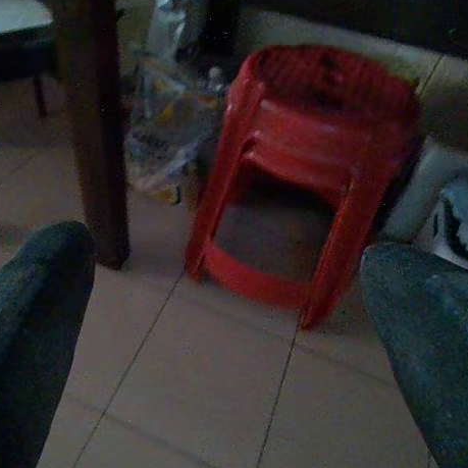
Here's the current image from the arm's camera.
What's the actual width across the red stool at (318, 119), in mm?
281 mm or so.
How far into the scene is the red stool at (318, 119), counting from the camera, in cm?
Its depth is about 59.1 cm.
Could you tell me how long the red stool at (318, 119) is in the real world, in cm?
It comes to about 48.6 cm.
